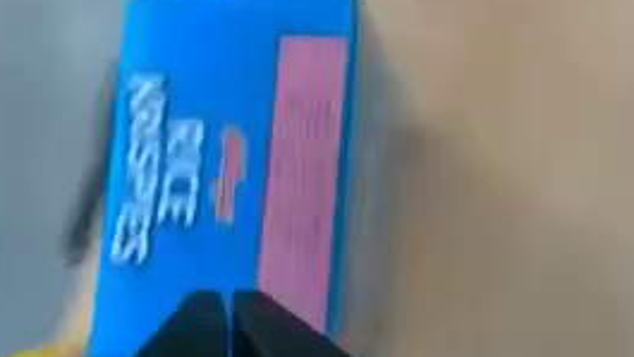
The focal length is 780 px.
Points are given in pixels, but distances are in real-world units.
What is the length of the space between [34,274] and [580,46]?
957mm

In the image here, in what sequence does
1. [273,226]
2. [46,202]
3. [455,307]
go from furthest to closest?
[46,202]
[455,307]
[273,226]

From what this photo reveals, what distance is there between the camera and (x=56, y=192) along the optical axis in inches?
41.69

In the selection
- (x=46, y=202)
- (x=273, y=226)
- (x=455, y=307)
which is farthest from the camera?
(x=46, y=202)

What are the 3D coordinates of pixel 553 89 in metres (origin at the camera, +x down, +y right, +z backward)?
(-0.025, 0.066, -0.240)

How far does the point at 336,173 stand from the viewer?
0.429 ft

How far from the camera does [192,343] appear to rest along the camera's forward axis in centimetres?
8.4

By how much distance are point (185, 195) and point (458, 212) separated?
0.124 metres

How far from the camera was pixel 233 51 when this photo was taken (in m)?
0.138

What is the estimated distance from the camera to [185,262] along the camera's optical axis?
0.133m

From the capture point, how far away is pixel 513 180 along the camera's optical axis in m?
0.239

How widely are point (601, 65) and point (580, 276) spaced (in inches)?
2.36

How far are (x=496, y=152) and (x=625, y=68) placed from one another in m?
0.041

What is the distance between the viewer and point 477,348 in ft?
0.773

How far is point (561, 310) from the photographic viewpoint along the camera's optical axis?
0.764 feet

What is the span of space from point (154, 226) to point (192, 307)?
0.132 feet

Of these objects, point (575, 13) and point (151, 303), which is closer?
point (151, 303)

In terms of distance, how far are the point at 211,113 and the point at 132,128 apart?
15mm

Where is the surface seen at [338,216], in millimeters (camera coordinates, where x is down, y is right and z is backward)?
(6, 3, -130)

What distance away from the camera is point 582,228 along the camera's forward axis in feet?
0.769

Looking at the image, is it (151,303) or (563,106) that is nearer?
(151,303)

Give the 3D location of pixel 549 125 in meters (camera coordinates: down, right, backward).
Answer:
(-0.015, 0.065, -0.239)
